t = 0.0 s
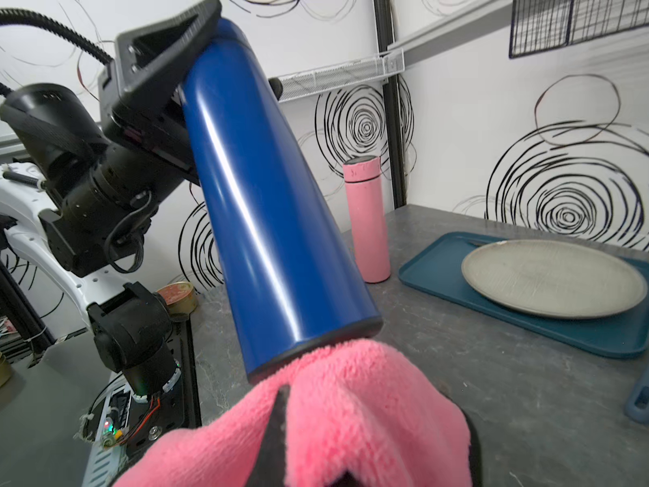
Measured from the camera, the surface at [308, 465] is 56 mm away.
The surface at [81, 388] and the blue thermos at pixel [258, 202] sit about 544 mm from each other.
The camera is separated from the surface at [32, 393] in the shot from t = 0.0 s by 433 mm.
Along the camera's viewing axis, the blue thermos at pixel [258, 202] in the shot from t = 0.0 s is 122 mm out.
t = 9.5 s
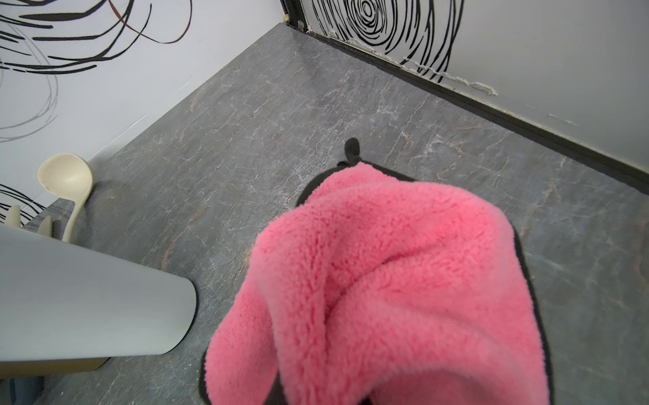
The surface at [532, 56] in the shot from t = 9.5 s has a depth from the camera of 207 mm.
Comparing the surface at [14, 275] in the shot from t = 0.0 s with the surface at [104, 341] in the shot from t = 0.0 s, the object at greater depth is the surface at [14, 275] in the shot from t = 0.0 s.
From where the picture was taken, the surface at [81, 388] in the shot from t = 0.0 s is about 424 mm away.
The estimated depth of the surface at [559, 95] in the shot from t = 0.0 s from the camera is 554 mm.
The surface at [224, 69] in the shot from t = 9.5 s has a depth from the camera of 432 mm.
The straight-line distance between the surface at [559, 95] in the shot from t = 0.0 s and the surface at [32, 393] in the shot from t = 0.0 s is 1085 mm.
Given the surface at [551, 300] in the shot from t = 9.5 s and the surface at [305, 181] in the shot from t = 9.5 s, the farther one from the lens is the surface at [305, 181] in the shot from t = 9.5 s.
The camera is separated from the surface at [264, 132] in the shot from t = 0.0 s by 141 mm.
